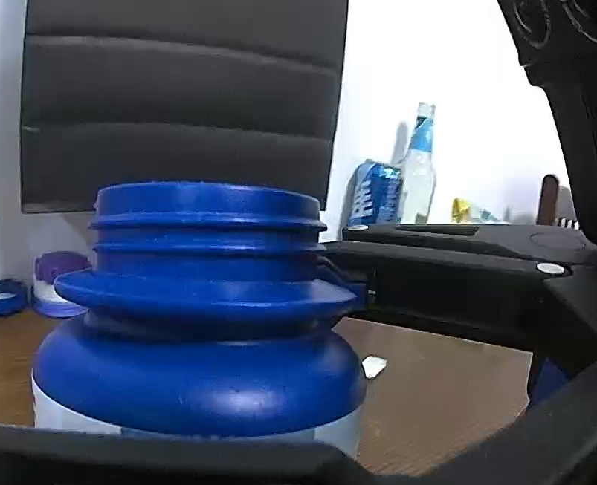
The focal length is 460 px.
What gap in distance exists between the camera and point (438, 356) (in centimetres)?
47.0

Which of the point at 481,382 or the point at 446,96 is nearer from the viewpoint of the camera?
the point at 481,382

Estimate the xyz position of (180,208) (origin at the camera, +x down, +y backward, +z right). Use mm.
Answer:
(-5, -62, -16)

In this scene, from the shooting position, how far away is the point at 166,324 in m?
0.06

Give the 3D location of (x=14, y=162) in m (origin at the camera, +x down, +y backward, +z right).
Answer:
(-0.082, -0.351, -0.247)

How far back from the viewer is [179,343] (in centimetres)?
6.1

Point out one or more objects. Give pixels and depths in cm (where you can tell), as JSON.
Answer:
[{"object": "black bag", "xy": [186, 54], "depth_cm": 30.0}, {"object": "small purple jar", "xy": [52, 306]}, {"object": "blue jar", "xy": [194, 381], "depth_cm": 5.7}]

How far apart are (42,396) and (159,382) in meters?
0.03

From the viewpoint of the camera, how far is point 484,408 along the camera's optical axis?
387 millimetres

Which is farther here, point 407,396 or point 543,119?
point 543,119

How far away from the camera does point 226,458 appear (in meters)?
0.04

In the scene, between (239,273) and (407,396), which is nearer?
(239,273)

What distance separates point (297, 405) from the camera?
6.4 cm

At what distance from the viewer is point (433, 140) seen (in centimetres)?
65.2

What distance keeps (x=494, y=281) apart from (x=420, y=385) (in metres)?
0.34

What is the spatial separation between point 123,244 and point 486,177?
34.38 inches

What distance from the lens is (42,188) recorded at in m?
0.27

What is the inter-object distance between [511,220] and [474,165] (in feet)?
0.81
